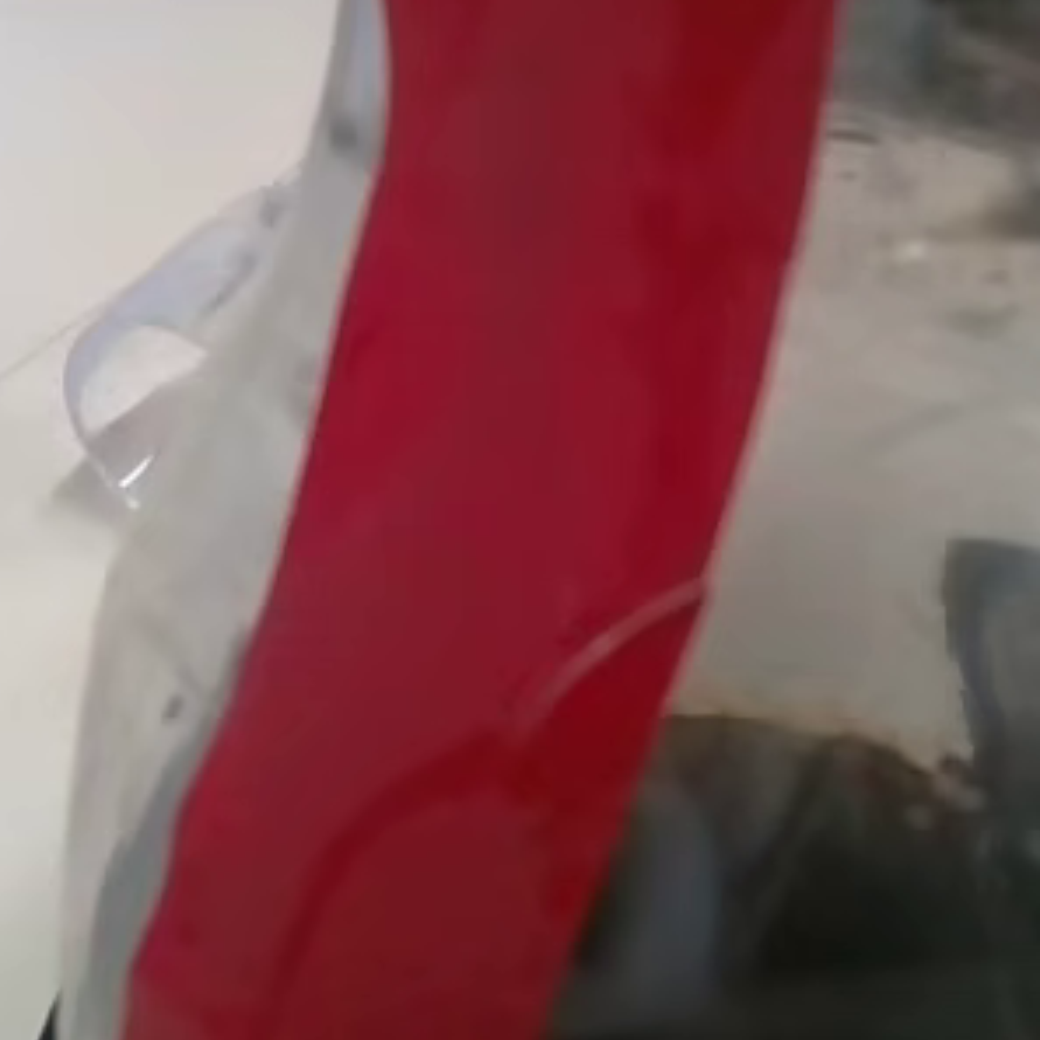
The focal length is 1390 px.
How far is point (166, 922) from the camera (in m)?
0.071
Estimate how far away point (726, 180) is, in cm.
12.9
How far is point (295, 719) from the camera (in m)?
0.082
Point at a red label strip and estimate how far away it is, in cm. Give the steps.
Pixel: (502, 477)
Opposite edges: (284, 533), (695, 623)
Size in pixels = sqrt((695 - 284)^2 + (623 - 533)^2) = 421 px
Real size: about 3.2 cm
Depth = focal length * real size / size in pixels = 1390 * 3.2 / 421 = 10.6 cm
